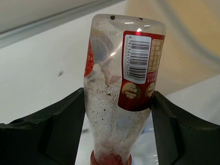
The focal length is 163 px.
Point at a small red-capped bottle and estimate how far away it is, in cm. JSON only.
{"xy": [117, 57], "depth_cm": 10.6}
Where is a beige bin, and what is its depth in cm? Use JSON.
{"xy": [207, 20], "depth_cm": 39.6}
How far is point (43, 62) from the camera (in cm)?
45.8
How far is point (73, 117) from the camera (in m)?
0.11
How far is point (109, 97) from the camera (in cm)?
11.6
